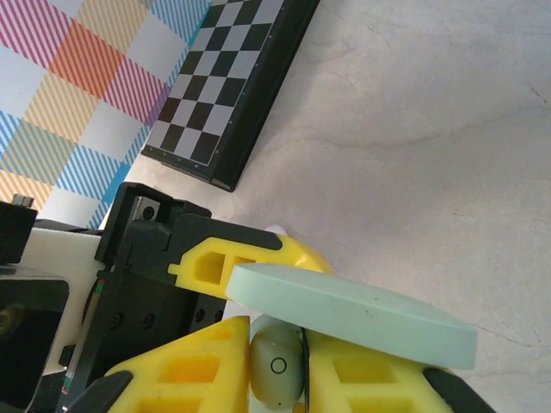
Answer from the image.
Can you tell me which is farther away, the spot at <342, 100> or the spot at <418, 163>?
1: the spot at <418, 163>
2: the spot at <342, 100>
2
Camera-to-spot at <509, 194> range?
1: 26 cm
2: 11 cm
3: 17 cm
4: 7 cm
1
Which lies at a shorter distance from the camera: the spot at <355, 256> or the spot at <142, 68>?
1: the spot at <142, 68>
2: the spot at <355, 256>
2
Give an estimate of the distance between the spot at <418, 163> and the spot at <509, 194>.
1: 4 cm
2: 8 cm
2
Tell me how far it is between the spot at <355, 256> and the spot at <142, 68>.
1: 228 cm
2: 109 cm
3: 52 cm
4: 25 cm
3
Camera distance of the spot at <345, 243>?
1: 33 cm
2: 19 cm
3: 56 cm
1
